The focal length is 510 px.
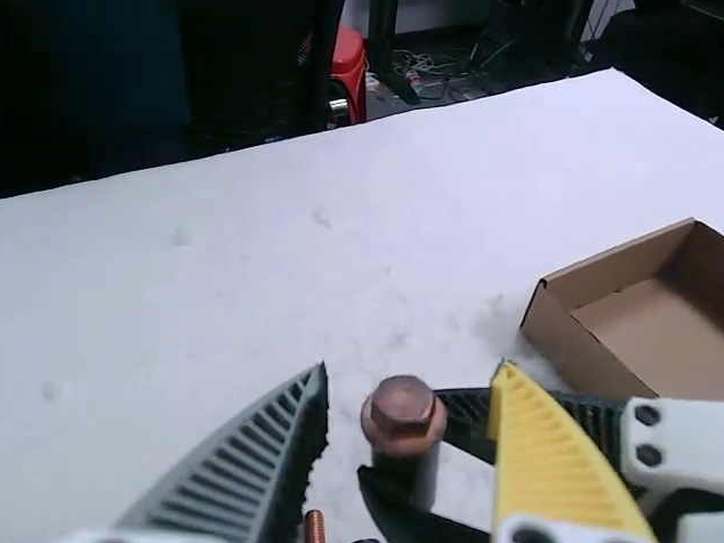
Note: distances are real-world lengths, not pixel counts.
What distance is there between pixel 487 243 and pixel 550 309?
120 millimetres

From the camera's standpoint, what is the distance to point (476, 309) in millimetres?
406

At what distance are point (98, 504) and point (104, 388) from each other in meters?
0.08

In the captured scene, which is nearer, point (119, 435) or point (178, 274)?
point (119, 435)

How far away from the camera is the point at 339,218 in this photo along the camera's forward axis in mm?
478

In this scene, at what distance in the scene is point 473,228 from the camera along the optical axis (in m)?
0.47

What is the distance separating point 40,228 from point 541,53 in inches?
85.58

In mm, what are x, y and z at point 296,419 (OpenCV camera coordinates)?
(-13, 30, 106)

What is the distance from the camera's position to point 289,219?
474 mm

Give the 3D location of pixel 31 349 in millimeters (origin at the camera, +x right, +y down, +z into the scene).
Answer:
(-233, 55, 364)

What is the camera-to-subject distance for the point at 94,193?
1.636 ft

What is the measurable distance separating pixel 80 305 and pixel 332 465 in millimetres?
233

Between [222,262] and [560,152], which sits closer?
[222,262]

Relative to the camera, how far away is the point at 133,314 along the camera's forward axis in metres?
0.39

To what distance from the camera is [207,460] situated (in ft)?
0.30

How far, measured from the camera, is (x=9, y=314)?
1.274 ft

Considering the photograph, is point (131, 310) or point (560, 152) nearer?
point (131, 310)
